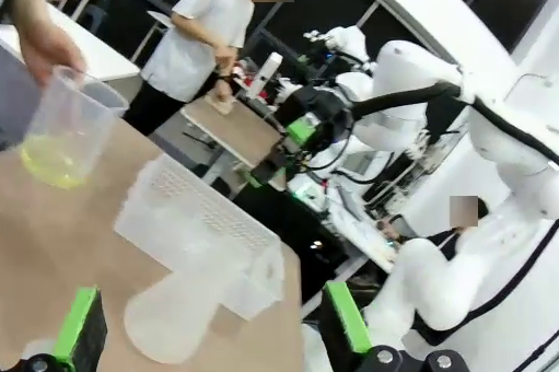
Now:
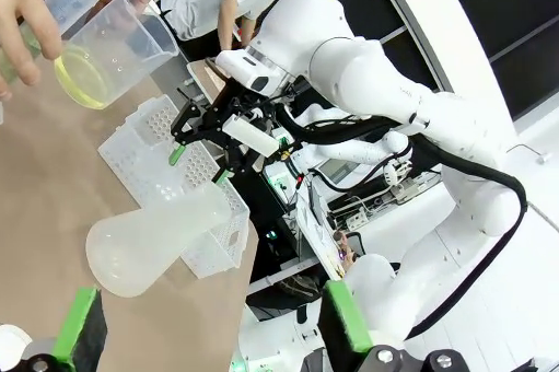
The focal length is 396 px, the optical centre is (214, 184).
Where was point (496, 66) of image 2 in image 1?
[474, 6]
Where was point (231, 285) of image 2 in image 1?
[280, 316]
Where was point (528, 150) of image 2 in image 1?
[533, 77]
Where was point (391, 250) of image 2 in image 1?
[436, 220]
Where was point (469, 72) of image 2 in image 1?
[453, 23]
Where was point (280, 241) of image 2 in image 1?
[327, 248]
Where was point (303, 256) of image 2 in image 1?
[353, 256]
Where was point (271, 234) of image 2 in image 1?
[316, 244]
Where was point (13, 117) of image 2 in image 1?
[21, 224]
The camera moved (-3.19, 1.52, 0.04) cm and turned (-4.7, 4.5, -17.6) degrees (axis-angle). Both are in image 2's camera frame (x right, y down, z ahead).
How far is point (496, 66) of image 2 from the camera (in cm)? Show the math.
In image 1: (474, 6)
Lens distortion: too large to triangulate
Depth by eye ≈ 359.2 cm
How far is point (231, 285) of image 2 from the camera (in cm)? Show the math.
In image 1: (280, 316)
Lens distortion: too large to triangulate
Depth by eye ≈ 72.5 cm
